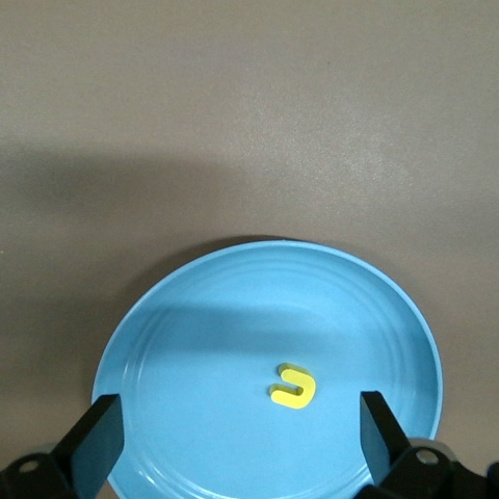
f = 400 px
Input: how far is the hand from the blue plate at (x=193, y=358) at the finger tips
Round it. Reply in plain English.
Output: Straight-line range from the fingertips to the blue plate: 0.08 m.
